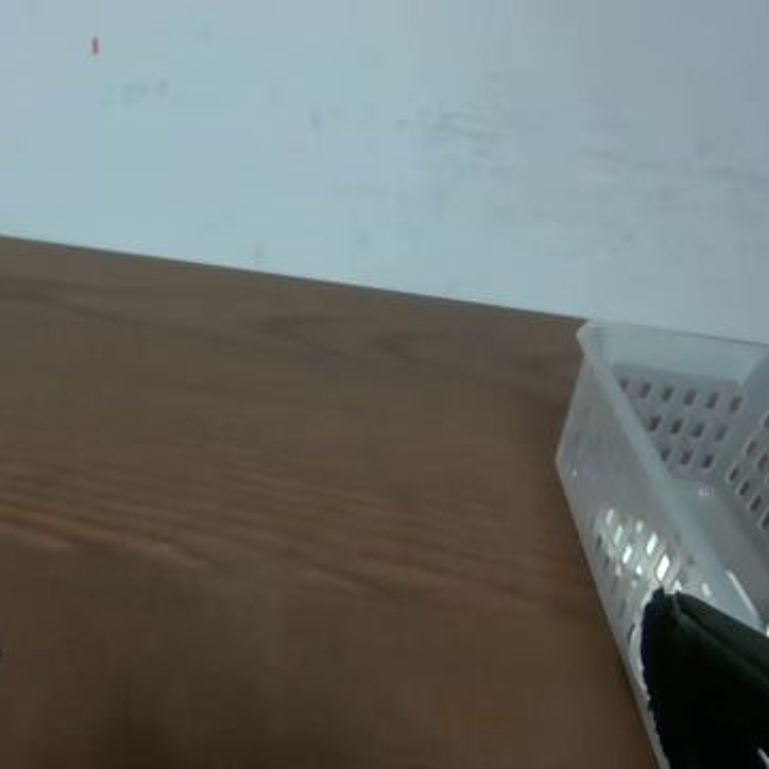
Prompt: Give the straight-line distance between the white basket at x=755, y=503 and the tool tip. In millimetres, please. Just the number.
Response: 386

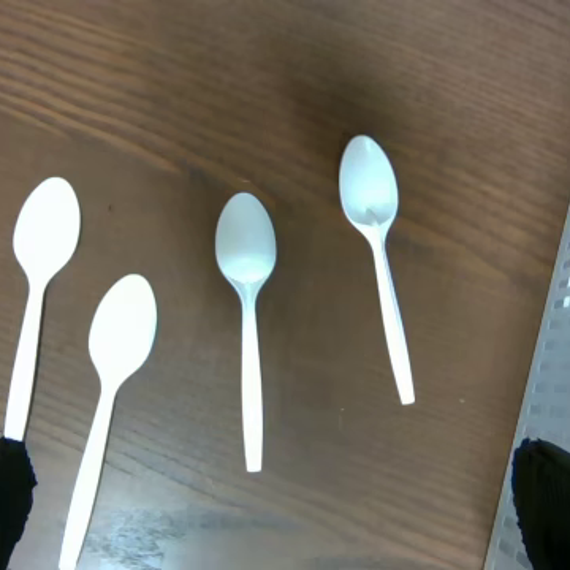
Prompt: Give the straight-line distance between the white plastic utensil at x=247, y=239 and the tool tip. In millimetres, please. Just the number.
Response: 231

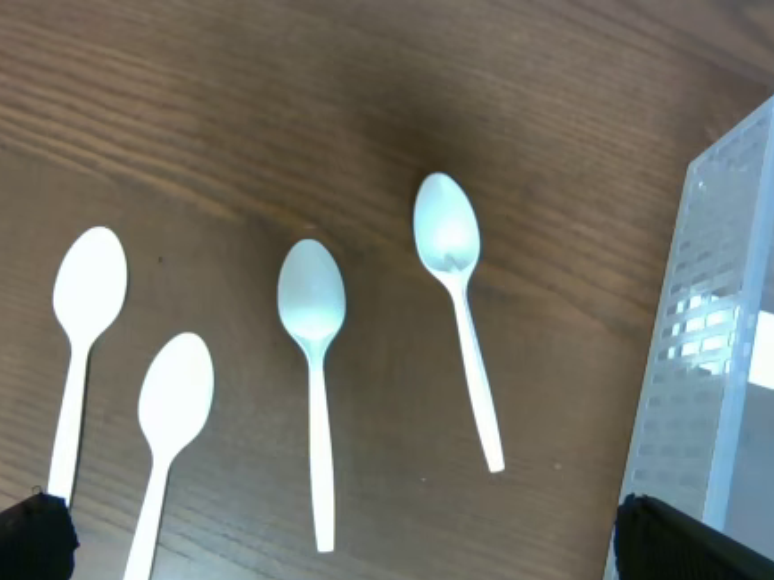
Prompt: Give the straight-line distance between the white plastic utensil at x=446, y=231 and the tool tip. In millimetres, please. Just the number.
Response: 256

